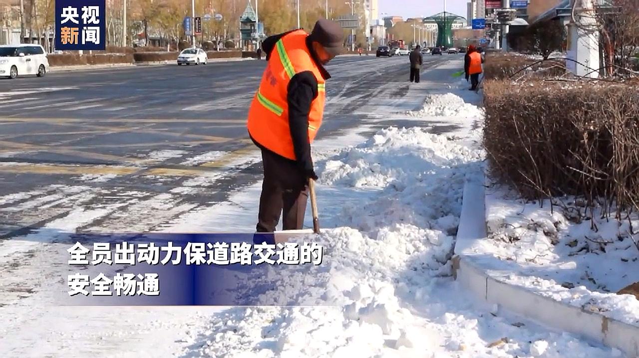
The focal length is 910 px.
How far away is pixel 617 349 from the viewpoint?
14.4ft

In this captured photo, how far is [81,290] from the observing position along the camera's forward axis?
5492 millimetres

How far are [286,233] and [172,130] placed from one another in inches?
409

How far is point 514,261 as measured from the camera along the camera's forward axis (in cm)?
552

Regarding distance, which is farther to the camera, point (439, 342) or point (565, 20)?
point (565, 20)

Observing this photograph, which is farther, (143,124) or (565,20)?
(143,124)

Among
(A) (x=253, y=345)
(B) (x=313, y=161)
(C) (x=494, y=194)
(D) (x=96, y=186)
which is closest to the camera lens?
(A) (x=253, y=345)

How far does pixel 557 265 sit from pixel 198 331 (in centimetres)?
217

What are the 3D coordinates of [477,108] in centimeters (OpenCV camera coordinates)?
(346, -154, 2003)

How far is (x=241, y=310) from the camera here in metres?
5.37

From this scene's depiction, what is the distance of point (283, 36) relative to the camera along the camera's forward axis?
224 inches

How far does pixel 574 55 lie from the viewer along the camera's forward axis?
1089cm

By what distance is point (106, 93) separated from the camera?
2694 cm

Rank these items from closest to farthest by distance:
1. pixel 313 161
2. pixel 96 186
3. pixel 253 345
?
pixel 253 345 → pixel 96 186 → pixel 313 161

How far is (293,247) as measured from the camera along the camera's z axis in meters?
5.58

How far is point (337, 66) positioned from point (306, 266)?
173 feet

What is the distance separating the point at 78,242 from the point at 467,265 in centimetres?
312

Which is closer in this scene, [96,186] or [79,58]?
[96,186]

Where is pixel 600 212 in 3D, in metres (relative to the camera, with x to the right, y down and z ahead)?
(1.84, 0.22, 5.98)

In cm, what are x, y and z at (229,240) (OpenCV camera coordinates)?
(-68, 47, 691)

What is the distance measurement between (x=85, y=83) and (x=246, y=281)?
29.7m

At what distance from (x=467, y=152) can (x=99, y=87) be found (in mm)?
21764

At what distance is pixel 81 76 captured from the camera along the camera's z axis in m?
41.6
